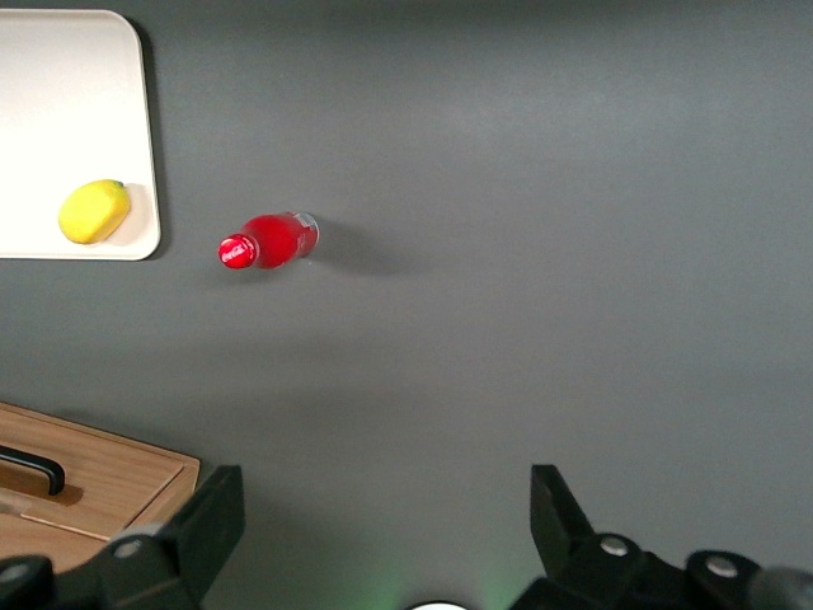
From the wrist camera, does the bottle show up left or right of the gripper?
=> left
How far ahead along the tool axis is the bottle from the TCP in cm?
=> 29.1
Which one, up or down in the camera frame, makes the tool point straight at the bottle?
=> up
